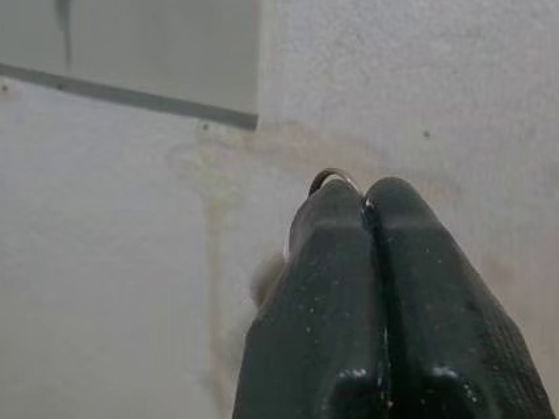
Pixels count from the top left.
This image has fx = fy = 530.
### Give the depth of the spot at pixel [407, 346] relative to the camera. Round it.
about 6 cm

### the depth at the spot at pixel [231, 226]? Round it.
about 33 cm

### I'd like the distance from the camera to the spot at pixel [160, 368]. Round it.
about 42 cm

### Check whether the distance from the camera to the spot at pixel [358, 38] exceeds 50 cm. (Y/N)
N

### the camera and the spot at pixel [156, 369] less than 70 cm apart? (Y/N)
Y

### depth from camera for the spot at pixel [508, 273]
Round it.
about 27 cm

